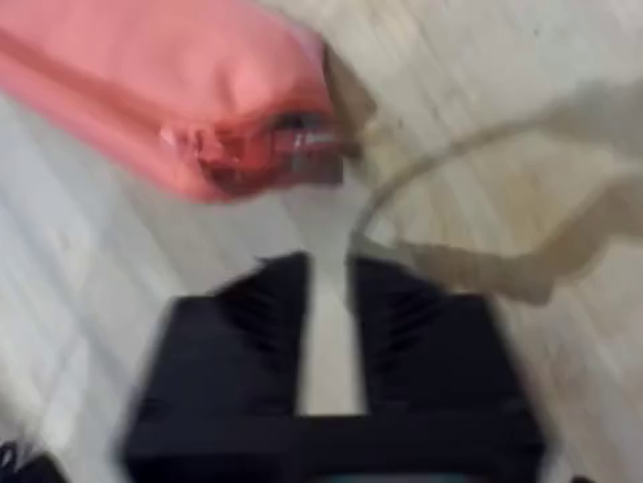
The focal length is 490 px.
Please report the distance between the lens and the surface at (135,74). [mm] I'd say 181 mm.
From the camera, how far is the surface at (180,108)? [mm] About 177 mm from the camera.
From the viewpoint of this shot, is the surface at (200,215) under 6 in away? Nope.
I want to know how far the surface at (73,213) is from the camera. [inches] It's about 13 in away.
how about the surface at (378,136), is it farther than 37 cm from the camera Nope.
